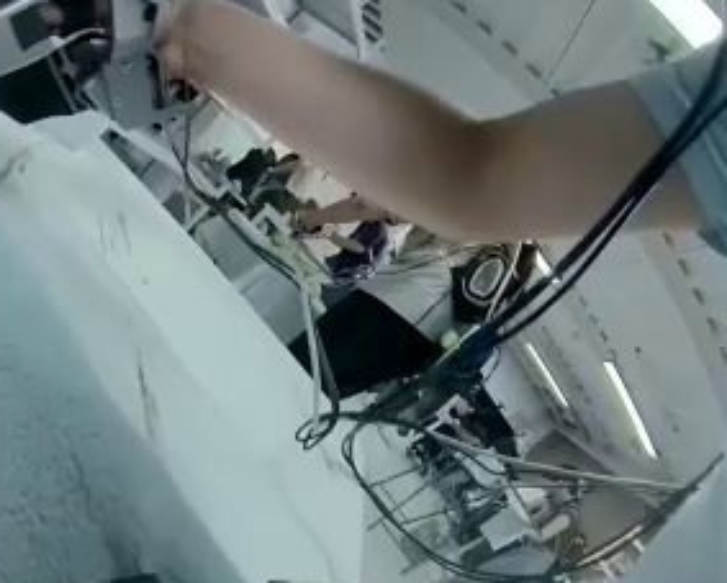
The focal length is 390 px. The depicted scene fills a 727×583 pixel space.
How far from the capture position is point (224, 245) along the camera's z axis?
6.052 feet

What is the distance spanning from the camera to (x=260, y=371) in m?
0.36

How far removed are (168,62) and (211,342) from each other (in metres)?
0.22

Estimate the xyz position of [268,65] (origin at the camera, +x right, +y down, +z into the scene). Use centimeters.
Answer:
(-5.5, -16.1, 26.5)

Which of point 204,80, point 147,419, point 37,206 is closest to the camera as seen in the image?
point 147,419

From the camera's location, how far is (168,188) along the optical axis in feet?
8.46

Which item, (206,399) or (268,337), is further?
(268,337)

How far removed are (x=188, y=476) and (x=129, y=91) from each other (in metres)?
0.24

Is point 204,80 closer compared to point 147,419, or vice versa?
point 147,419

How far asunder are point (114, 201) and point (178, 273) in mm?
107

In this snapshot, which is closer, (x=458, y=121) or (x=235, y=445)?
(x=235, y=445)

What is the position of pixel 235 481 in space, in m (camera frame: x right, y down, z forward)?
(-0.069, 0.109, 0.196)

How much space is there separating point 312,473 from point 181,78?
324 millimetres

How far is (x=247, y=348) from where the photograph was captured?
382 mm

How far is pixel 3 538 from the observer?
2.25 inches

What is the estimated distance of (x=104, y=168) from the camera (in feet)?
1.33

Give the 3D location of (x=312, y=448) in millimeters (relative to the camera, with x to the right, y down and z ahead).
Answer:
(-41, 142, 339)

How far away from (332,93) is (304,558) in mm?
308

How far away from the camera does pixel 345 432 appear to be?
18.34 inches

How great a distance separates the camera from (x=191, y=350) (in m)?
0.27

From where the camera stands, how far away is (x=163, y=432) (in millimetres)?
169

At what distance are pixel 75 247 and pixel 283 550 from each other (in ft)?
0.81

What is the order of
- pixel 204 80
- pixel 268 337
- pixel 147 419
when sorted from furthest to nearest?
pixel 268 337, pixel 204 80, pixel 147 419
